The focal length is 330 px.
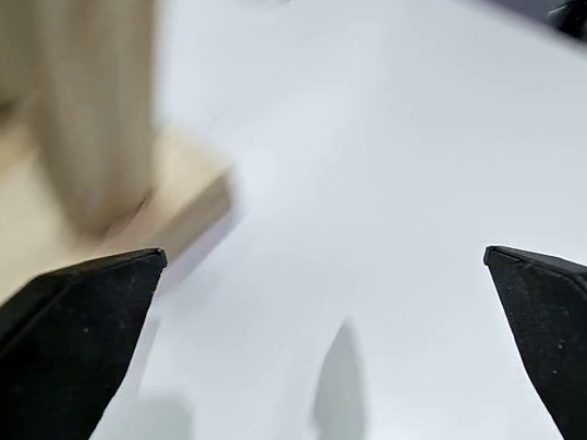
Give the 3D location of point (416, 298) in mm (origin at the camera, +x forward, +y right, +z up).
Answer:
(167, 65, -41)

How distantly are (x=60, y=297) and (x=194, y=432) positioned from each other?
0.324ft

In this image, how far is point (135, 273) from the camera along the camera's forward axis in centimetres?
8.7

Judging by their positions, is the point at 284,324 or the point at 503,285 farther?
the point at 284,324

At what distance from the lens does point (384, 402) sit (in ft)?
0.462

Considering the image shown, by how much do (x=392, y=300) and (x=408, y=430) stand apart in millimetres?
59

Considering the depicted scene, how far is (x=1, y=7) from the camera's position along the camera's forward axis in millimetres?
87

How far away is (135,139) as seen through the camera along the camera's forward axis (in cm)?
13.4

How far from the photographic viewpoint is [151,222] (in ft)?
0.514

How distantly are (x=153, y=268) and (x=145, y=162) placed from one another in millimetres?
67

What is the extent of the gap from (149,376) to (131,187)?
0.082 meters

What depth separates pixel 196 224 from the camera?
0.575 ft

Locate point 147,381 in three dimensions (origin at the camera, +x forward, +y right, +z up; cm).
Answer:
(14.3, -6.2, -7.0)

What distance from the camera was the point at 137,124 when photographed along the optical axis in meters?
0.130

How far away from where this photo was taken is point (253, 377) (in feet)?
0.477

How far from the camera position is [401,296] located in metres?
0.168

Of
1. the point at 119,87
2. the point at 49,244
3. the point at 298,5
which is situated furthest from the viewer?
the point at 298,5

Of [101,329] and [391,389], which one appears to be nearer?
[101,329]

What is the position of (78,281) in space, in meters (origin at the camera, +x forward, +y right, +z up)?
(0.070, -0.043, -0.013)

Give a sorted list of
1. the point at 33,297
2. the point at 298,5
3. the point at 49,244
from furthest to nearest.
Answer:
the point at 298,5
the point at 49,244
the point at 33,297

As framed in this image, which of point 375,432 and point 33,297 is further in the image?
point 375,432

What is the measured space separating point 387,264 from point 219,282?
0.090m

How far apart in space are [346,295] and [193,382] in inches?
3.21
